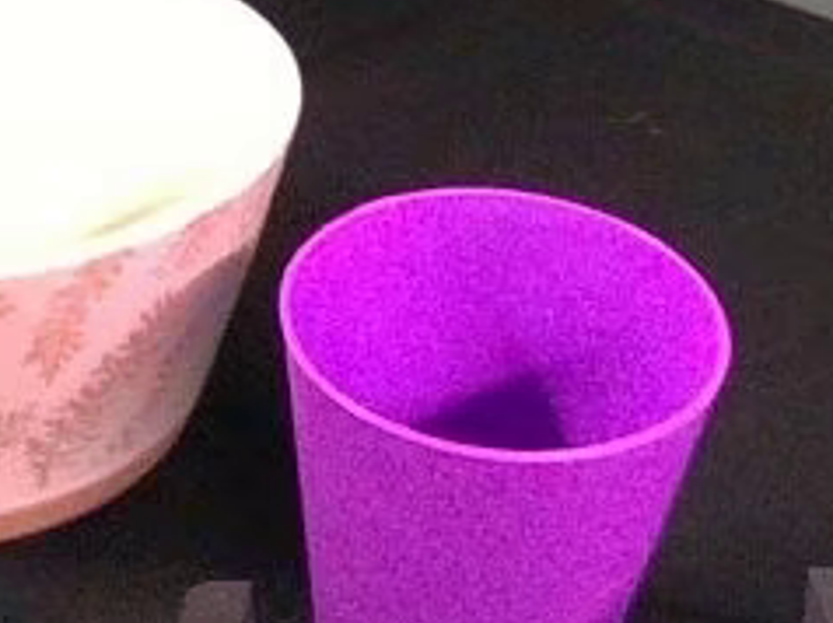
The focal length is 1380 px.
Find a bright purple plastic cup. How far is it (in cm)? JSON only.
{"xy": [512, 358], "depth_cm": 23.2}
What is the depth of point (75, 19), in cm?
31.5
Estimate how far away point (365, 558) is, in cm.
18.8
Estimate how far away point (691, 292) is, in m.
0.205
